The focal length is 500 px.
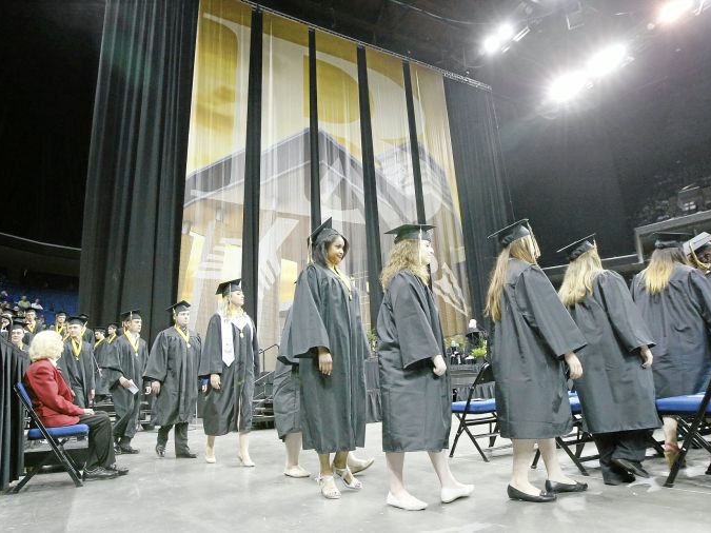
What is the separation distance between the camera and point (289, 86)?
1169 centimetres

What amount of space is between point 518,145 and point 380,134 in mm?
5496

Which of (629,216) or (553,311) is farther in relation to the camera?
(629,216)

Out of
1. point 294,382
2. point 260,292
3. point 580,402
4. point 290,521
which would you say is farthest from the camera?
point 260,292

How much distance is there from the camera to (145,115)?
374 inches

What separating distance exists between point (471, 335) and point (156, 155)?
7.16 meters

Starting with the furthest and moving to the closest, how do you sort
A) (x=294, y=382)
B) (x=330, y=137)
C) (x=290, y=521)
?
(x=330, y=137)
(x=294, y=382)
(x=290, y=521)

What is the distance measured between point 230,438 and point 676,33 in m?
12.6

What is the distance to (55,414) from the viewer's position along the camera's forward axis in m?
3.76

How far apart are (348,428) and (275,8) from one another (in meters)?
11.4

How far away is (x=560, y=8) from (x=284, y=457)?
10302 mm

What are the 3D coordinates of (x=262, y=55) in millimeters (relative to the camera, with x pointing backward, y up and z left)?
(-11492, 4859, 2130)

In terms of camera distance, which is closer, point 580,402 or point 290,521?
point 290,521

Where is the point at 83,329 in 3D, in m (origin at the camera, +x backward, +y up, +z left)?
(-6.65, -0.83, 3.60)

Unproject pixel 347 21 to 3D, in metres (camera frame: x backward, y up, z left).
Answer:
(-12.57, 6.18, 0.21)

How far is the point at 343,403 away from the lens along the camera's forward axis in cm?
297

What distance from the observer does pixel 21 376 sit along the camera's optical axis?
402 cm

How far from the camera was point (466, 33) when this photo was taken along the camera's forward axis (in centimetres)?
1266

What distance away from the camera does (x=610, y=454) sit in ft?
9.33

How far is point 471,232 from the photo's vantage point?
45.4ft

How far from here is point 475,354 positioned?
9.97 m

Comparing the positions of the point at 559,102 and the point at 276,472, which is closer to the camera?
the point at 276,472

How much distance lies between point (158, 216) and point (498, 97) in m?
10.8
